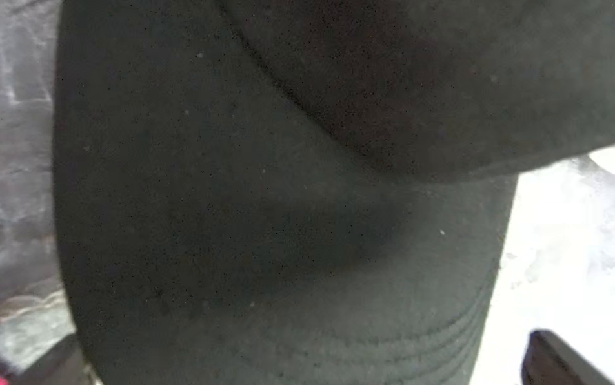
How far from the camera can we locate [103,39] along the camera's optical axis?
103 mm

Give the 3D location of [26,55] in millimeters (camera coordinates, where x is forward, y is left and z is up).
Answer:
(103, 70, 32)

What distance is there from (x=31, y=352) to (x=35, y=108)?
5.6 cm

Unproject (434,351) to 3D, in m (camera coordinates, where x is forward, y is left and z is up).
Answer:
(0.148, -0.040, -0.045)

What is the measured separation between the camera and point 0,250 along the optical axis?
107 mm

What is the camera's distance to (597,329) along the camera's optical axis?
0.282 meters

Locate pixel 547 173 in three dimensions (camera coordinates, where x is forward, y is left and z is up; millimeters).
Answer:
(240, -130, 11)

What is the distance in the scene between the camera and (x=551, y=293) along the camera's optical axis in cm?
25.0

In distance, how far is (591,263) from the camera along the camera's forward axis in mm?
274

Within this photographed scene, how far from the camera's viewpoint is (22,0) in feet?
0.331

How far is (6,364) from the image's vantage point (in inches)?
4.37

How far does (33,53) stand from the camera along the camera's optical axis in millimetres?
104

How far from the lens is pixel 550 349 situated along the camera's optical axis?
3.69 inches
